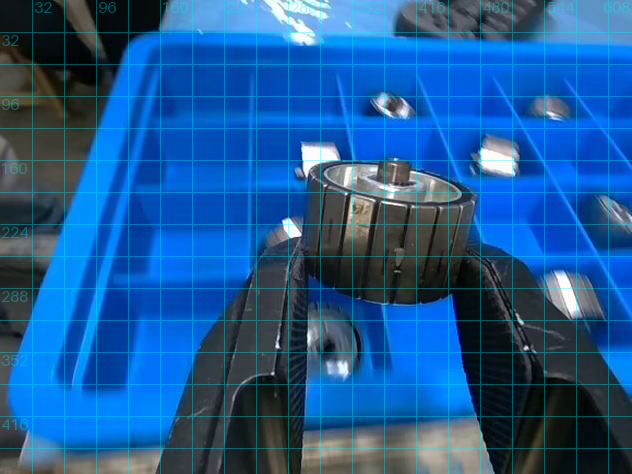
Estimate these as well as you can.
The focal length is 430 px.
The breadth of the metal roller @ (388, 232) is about 3.4 cm.
